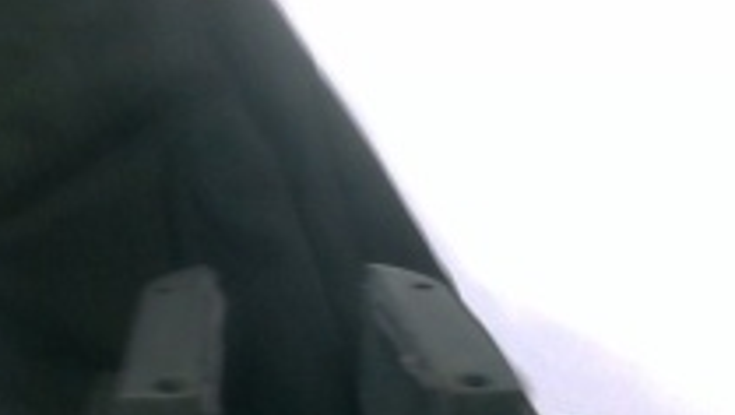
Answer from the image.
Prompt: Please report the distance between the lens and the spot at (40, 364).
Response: 12.3 centimeters

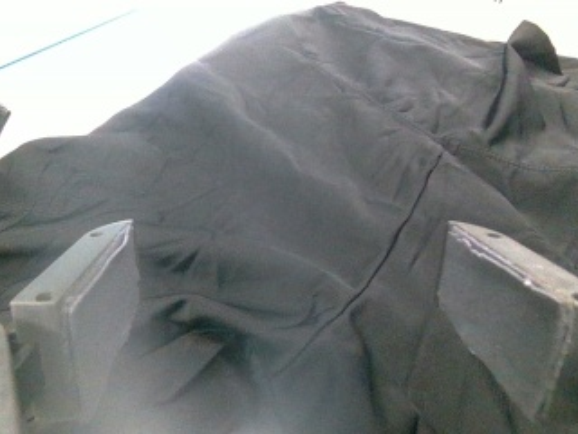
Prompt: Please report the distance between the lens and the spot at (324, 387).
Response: 13.2 centimeters

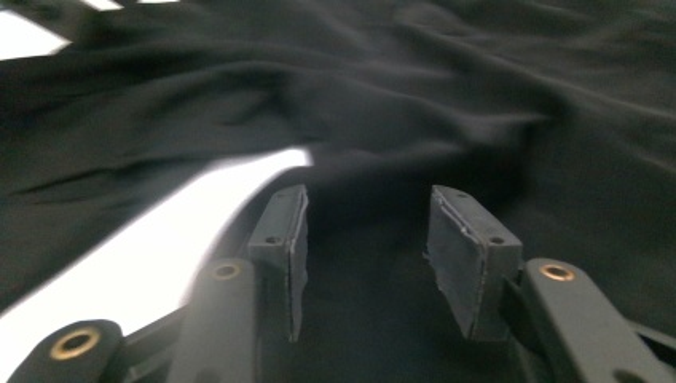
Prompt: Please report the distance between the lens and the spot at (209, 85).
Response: 19.1 centimeters

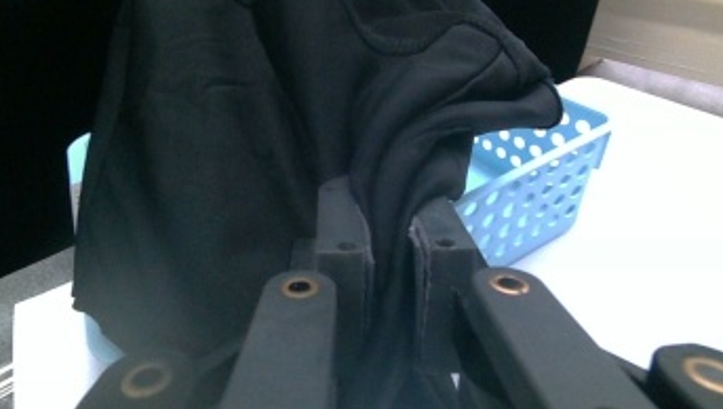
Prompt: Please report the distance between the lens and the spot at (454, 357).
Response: 8.1 centimeters

